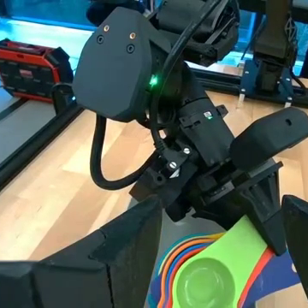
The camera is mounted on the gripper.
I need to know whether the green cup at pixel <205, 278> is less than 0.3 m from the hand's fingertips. yes
